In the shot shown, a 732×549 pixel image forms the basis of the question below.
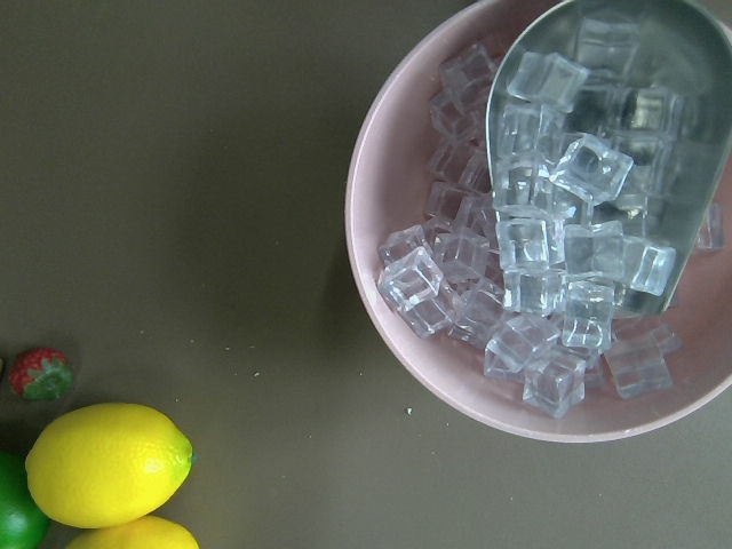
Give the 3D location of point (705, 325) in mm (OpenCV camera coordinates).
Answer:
(167, 26, 262)

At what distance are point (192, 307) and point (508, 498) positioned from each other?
0.233m

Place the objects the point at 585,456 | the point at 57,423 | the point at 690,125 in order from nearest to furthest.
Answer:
the point at 690,125
the point at 57,423
the point at 585,456

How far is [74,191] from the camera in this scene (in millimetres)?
335

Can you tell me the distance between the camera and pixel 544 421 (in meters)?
0.246

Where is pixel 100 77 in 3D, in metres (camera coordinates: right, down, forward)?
(-0.168, -0.123, 0.331)

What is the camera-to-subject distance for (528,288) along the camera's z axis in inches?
9.66

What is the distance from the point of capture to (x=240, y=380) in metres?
0.336

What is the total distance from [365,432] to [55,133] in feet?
0.895

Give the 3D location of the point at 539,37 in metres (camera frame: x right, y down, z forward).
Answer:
(0.073, -0.101, 0.226)

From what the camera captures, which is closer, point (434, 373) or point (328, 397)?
point (434, 373)

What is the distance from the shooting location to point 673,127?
0.757ft

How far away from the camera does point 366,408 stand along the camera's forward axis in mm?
334

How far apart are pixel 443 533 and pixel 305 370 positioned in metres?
0.136

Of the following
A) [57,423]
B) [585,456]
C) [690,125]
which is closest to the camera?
[690,125]

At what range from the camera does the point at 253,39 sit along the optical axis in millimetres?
327

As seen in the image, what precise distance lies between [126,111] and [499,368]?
0.893 feet

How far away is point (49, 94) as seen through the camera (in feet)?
1.092

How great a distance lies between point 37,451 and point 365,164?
236 mm

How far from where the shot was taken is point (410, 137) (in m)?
0.278

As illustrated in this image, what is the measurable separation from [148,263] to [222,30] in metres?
0.153

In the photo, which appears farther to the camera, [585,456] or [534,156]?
[585,456]

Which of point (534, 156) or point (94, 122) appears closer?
point (534, 156)
